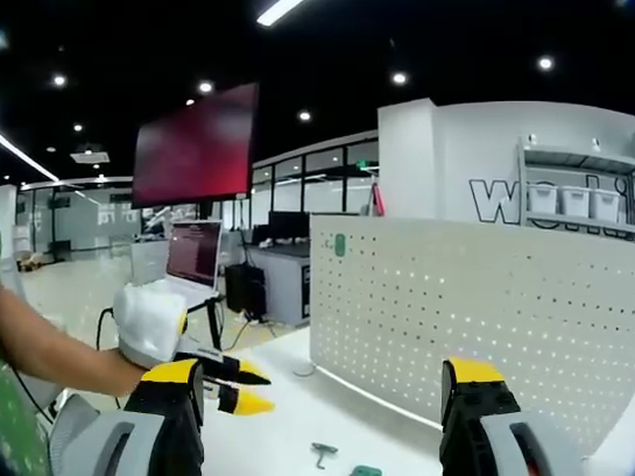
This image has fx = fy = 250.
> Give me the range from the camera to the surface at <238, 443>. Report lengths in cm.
Somewhere near 28.8 centimetres.
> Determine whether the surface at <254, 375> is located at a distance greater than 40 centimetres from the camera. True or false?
False
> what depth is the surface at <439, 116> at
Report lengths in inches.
Somewhere near 96.5 inches.
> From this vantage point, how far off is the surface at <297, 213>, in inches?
Roughly 125.3 inches.
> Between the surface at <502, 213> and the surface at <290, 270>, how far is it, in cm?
Close to 231.0 centimetres.
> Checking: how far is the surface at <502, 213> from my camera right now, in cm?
Roughly 203.2 centimetres from the viewpoint.
